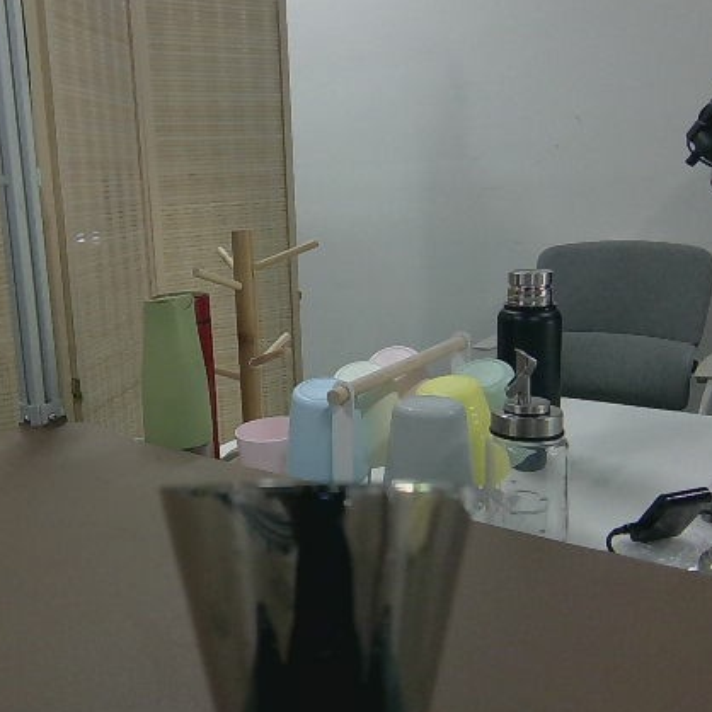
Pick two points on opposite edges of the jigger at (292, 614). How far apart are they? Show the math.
Actual span ≈ 5.7 cm
Edges: (191, 616), (448, 613)
Span in pixels = √((448 − 191)² + (616 − 613)²) = 257 px
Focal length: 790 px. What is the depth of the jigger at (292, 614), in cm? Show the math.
Distance from the camera = focal length × actual span ÷ span in pixels = 790 × 5.7 ÷ 257 = 17.5 cm
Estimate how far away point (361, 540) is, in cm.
16.0
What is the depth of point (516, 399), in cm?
58.2
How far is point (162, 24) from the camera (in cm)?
168.0
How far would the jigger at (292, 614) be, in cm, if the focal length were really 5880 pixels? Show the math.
Distance from the camera = focal length × actual span ÷ span in pixels = 5880 × 5.7 ÷ 257 = 130.4 cm
